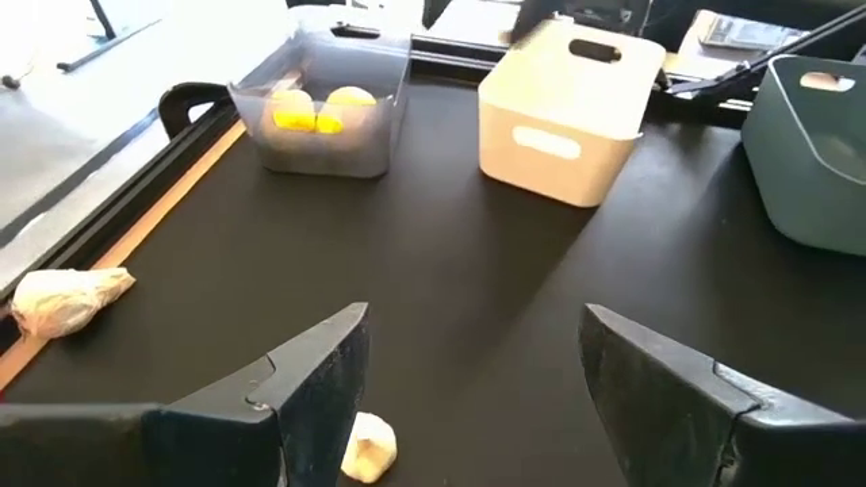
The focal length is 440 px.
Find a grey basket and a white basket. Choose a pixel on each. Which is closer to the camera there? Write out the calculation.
Grey basket: pixel (804, 135), depth ≈ 34.0 cm
White basket: pixel (560, 99), depth ≈ 48.0 cm
Depths: 34.0 < 48.0
Closer: grey basket
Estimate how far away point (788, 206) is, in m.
0.360
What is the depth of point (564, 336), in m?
0.304
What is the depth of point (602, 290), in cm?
33.3
